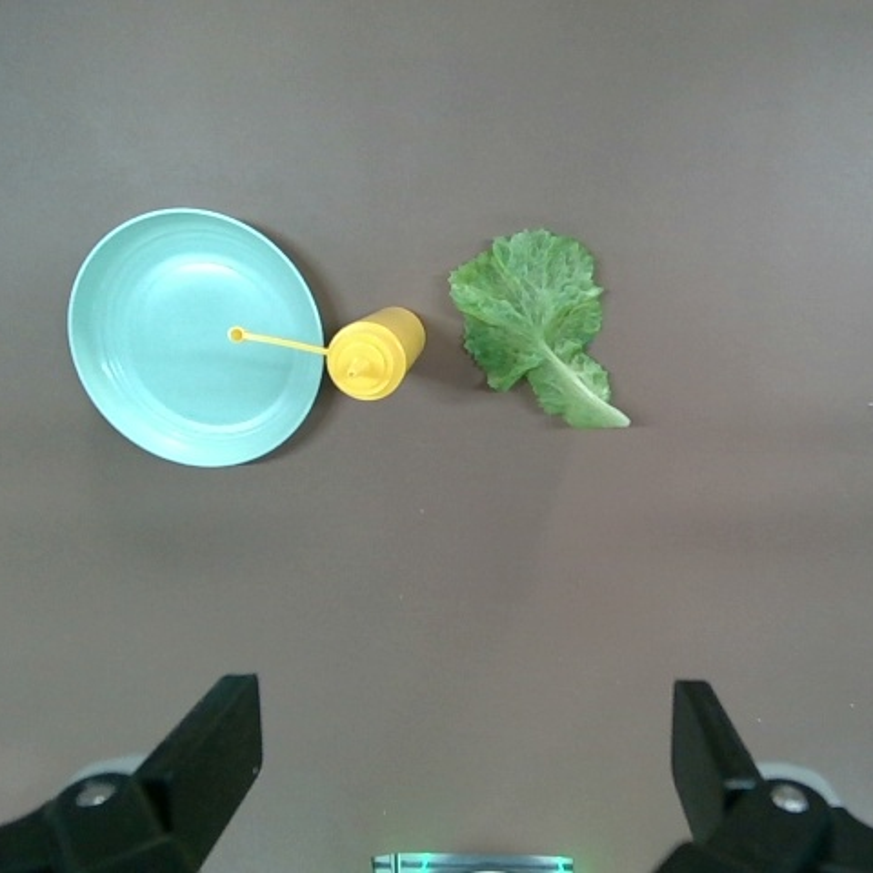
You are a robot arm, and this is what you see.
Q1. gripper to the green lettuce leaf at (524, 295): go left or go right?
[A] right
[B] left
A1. [A]

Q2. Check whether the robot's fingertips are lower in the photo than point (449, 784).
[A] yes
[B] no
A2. [B]

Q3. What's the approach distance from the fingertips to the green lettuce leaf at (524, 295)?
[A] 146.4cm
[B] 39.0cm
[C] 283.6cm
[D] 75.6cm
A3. [B]

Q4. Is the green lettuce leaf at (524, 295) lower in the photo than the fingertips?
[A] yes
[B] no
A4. [B]

